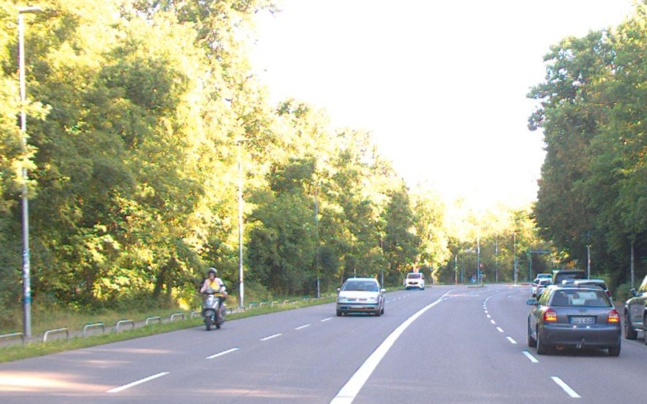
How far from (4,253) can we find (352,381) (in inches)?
846

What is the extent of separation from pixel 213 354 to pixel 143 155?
2462 centimetres

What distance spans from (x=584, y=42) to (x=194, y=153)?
33094 mm

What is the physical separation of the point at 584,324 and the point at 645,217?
75.9 ft

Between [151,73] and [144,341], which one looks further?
[151,73]

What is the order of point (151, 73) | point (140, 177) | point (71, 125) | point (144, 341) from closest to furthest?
point (144, 341) → point (71, 125) → point (140, 177) → point (151, 73)

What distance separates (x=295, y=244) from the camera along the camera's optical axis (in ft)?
252

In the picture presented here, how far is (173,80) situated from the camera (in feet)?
164

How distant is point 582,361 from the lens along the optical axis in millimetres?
20020

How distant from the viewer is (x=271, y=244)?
73.3 meters

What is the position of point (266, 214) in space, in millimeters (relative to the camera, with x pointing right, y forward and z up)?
(-3651, 74032, -814)

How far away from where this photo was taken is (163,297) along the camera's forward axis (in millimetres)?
50834

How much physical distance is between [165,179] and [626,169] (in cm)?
2021

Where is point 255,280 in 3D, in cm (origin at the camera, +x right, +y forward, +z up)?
(-433, 7232, -488)

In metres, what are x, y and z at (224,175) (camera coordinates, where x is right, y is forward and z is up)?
(-5.40, 63.00, 1.35)

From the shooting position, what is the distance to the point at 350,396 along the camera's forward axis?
13.9m

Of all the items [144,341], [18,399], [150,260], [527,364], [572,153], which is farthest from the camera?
[572,153]

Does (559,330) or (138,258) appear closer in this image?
(559,330)

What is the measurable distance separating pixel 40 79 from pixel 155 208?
1075 centimetres

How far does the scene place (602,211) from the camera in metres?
56.1

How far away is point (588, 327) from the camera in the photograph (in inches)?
823

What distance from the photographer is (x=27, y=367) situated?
18528mm

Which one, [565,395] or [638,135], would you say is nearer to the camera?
[565,395]
